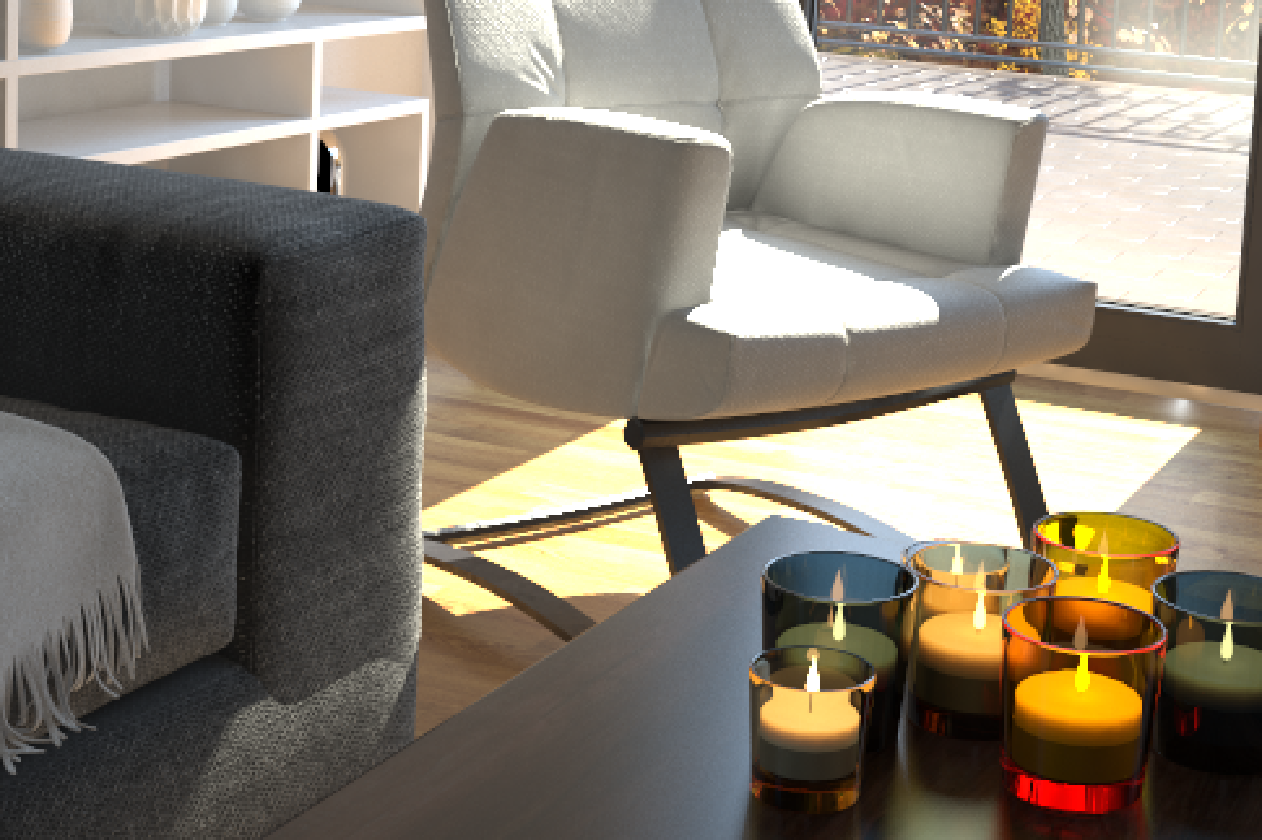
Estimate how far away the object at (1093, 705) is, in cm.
111.0
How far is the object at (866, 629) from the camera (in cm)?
115.9
